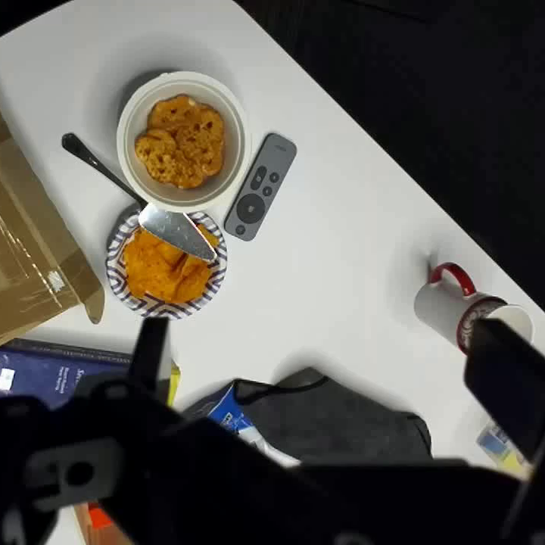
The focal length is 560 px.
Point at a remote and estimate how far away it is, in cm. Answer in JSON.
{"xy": [276, 154], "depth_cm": 70.9}
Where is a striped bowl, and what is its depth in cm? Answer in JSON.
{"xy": [148, 305], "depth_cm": 70.9}
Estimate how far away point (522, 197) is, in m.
1.693
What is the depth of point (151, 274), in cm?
70.5
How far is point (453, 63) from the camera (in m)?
1.510
